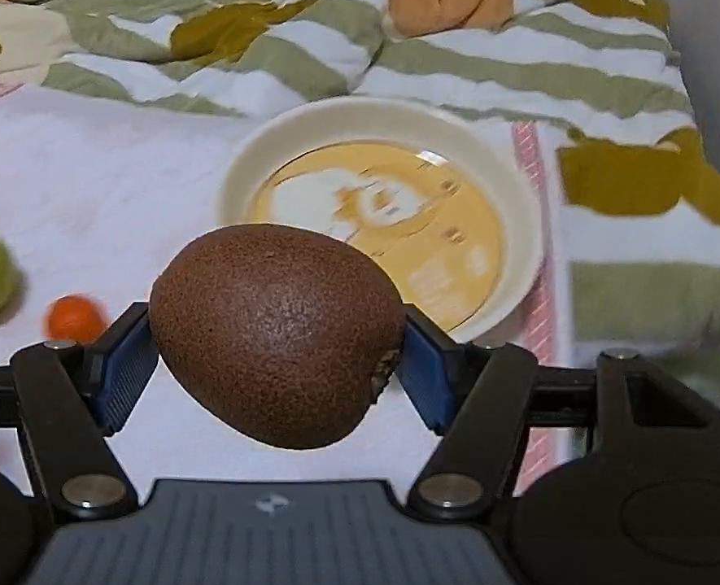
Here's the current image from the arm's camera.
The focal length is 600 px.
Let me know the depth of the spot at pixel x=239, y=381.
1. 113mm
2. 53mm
1.
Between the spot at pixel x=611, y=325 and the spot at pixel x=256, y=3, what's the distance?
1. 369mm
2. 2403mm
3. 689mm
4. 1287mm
3.
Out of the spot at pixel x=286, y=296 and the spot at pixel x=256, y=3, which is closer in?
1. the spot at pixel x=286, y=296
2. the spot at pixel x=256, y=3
1.
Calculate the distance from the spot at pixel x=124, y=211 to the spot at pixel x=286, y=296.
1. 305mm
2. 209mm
1.
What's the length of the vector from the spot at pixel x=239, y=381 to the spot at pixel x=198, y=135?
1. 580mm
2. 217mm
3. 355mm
3.
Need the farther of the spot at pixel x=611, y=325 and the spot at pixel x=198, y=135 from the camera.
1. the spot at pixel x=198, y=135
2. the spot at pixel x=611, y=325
2.
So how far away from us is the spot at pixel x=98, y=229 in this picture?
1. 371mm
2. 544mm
1.
